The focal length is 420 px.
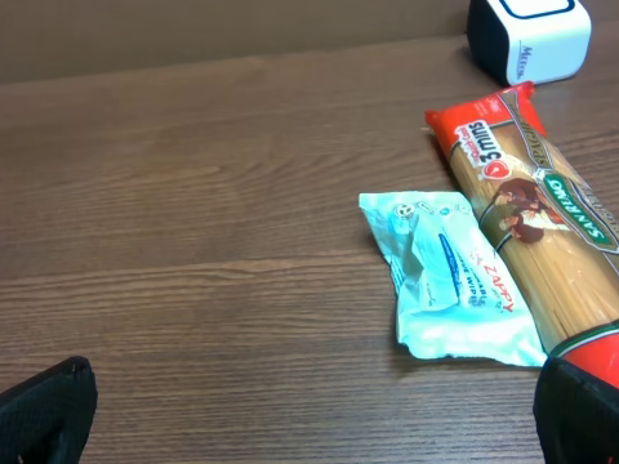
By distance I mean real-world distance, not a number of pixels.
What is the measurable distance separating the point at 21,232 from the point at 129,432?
0.224 meters

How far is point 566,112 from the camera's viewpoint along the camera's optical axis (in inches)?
15.98

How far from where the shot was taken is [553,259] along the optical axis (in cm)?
23.9

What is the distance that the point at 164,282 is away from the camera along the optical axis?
301mm

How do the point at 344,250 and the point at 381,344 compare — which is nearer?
the point at 381,344

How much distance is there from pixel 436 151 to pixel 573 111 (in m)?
0.151

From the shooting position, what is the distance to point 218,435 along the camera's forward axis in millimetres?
222

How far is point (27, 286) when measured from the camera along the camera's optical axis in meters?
0.310

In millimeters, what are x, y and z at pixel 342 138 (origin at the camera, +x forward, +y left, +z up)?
(410, -32, 91)

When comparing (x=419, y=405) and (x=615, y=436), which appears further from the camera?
(x=419, y=405)

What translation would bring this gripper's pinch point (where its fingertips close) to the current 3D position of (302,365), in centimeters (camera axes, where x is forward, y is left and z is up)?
(15.0, 0.3, -4.4)

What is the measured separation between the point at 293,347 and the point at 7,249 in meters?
0.261

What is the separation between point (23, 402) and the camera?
7.3 cm

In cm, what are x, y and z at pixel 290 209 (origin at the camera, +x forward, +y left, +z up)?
(34.4, 1.5, 1.8)

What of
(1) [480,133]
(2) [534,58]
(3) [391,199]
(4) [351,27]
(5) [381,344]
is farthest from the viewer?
(4) [351,27]

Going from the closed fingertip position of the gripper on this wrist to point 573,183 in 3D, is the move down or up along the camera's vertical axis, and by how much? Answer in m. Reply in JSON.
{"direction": "up", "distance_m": 0.067}

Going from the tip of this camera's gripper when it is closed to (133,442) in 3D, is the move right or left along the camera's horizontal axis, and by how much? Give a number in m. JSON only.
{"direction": "left", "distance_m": 0.093}

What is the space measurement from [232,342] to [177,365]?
0.036 m

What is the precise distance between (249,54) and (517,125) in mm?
409

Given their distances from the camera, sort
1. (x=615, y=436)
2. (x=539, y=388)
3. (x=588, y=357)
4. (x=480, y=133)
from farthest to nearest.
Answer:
(x=480, y=133), (x=588, y=357), (x=539, y=388), (x=615, y=436)

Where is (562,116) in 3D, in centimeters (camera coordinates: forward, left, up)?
(40.3, -24.5, 11.2)

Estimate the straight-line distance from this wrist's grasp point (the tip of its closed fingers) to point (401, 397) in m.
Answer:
0.152

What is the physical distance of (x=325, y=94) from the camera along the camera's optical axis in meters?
0.477

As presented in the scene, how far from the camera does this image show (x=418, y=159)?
0.375 m

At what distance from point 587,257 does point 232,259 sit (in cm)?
22.7

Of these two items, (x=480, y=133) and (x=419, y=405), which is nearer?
(x=419, y=405)

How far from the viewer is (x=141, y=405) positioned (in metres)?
0.237
